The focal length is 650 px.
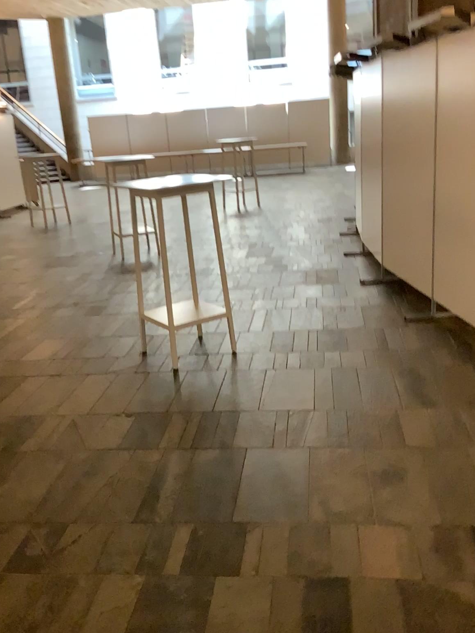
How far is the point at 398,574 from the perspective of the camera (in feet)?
7.22

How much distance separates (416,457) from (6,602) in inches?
68.5

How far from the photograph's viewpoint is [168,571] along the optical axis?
2.31 m

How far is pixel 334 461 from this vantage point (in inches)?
115

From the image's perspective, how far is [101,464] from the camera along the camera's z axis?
121 inches

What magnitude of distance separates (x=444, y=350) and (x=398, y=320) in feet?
2.19

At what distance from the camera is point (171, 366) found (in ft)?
13.7

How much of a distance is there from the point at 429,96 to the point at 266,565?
3.41 meters

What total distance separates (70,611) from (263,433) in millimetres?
1324

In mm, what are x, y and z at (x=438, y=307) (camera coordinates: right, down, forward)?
(1458, -63, 4752)

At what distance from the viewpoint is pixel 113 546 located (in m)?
2.46

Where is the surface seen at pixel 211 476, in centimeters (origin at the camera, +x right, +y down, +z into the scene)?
(-11, 70, 289)

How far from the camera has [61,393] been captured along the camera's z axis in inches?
154

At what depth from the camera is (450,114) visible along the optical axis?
13.5 feet

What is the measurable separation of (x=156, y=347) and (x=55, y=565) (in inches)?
88.8

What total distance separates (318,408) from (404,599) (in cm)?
140

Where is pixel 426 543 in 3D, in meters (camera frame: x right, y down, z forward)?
(0.67, 0.81, 2.33)

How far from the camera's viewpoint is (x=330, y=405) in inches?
136
